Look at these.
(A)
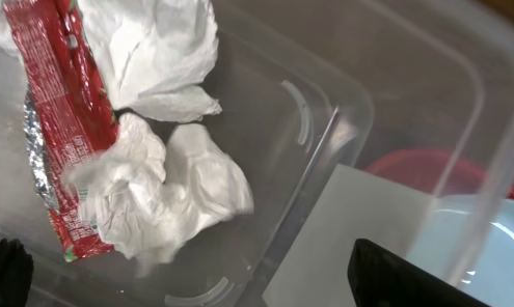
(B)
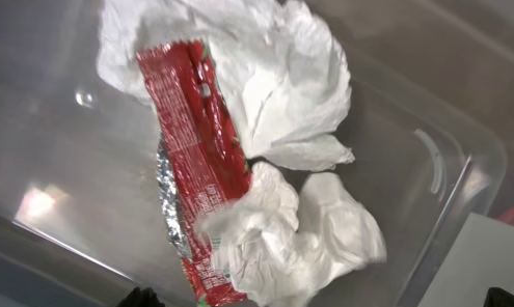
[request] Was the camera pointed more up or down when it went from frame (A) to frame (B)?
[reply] up
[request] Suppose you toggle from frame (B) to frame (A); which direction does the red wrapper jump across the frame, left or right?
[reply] left
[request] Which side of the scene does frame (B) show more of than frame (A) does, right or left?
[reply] left
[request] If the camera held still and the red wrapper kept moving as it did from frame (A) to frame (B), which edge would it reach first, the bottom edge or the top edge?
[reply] the bottom edge
